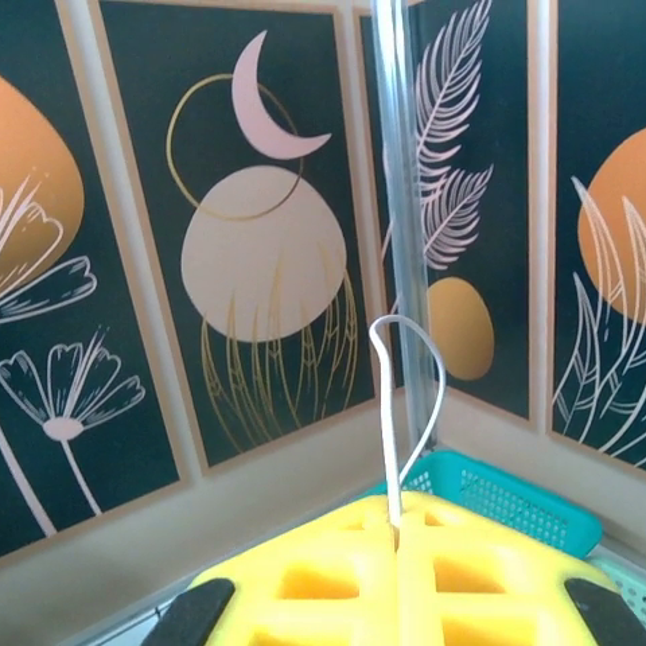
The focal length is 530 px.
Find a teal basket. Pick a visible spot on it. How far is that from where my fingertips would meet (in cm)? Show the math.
Where the fingertips would meet: pixel (397, 524), depth ≈ 9.3 cm
Teal basket: pixel (456, 478), depth ≈ 75.9 cm
Ahead = object depth − fingertip depth = 75.9 − 9.3 = 66.6 cm
Right of the fingertips ≈ 9.9 cm
Down from the fingertips ≈ 18.0 cm
Straight-line distance = √(ahead² + right² + down²) = √(66.6² + 9.9² + 18.0²) = 69.7 cm
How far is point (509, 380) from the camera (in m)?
0.825
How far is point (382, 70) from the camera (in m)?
0.806
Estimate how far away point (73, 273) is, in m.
0.623
